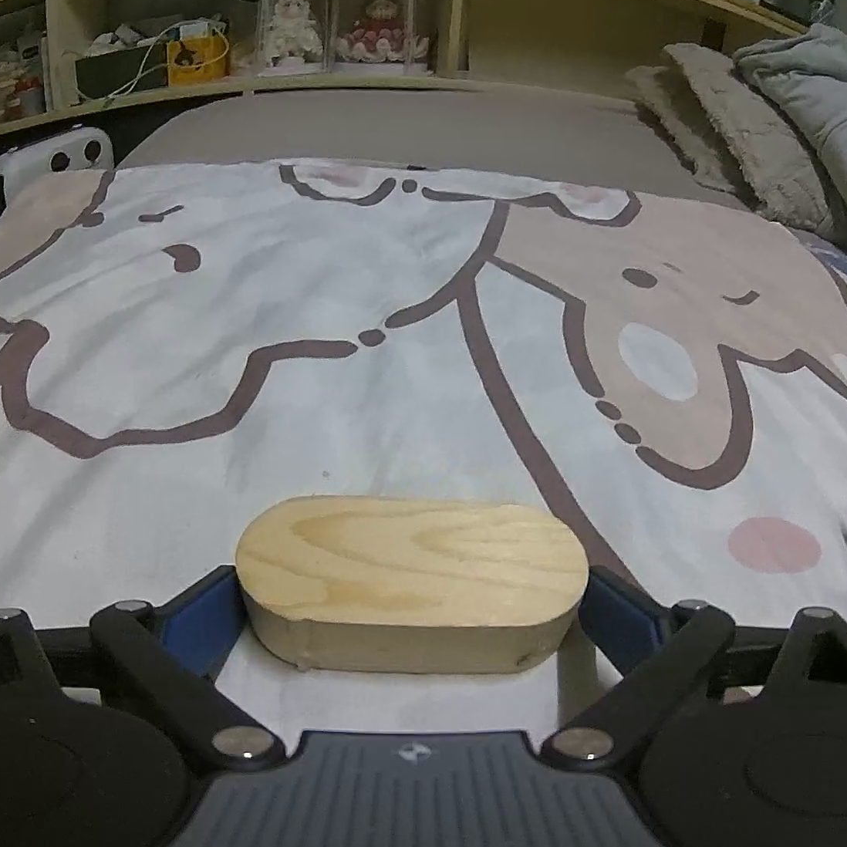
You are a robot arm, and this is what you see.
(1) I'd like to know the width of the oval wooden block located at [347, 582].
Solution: 4.5cm
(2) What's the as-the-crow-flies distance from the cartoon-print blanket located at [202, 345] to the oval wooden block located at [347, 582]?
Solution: 15.1cm
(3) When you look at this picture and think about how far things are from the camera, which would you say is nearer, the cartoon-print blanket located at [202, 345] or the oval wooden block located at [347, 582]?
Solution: The oval wooden block
